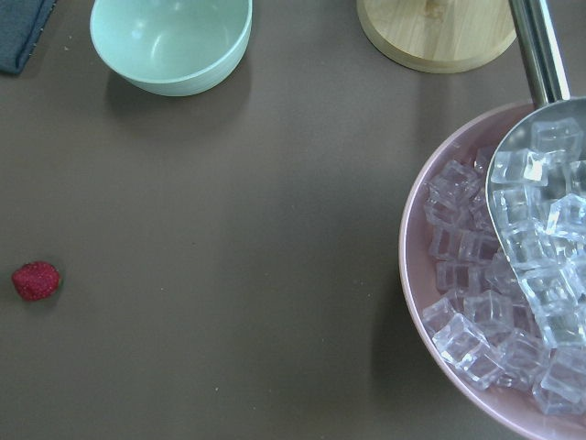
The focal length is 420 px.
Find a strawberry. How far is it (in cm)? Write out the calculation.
Position in the image: (35, 281)
Edge pixels: (28, 263), (46, 297)
Apparent size = sqrt((46 - 28)**2 + (297 - 263)**2) = 38 px
Actual size ~ 3.0 cm
Distance from the camera = focal length * actual size / apparent size = 420 * 3.0 / 38 = 33.2 cm
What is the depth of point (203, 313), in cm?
33.4
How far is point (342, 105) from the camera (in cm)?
37.4
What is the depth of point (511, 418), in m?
0.225
